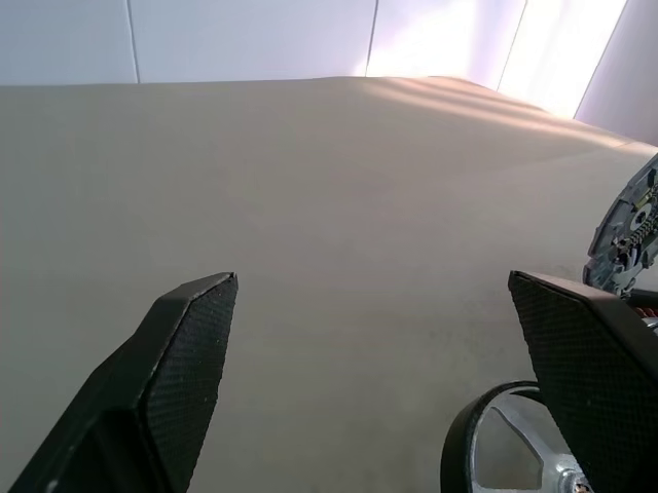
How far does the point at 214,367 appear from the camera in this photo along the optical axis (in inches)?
3.38

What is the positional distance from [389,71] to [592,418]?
782 mm

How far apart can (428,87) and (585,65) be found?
48.4 centimetres

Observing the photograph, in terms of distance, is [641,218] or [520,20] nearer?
[641,218]

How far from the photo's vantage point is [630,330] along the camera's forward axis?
67 millimetres

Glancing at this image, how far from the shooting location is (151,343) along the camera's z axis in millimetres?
66

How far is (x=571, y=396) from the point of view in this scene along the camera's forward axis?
7.8cm

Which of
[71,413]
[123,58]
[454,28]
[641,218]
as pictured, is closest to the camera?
[71,413]

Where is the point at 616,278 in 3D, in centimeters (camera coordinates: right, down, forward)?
(15.1, 1.5, 21.2)

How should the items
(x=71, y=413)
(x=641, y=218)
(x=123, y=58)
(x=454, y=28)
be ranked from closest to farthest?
1. (x=71, y=413)
2. (x=641, y=218)
3. (x=123, y=58)
4. (x=454, y=28)

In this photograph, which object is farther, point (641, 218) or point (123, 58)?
point (123, 58)

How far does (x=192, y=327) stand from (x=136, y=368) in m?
0.014

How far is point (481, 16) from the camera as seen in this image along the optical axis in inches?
31.09

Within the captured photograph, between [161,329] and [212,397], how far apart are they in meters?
0.023

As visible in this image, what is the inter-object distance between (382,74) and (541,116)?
0.293 metres

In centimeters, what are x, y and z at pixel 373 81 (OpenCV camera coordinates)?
(7.9, -31.2, 74.6)

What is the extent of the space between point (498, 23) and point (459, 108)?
29.6cm

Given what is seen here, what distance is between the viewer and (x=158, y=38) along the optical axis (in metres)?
0.516

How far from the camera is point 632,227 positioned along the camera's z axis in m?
0.197

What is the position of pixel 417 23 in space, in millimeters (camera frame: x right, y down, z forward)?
(159, -416, 733)

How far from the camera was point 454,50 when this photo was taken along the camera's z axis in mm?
804

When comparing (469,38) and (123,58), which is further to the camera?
(469,38)

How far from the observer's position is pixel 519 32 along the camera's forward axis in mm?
845
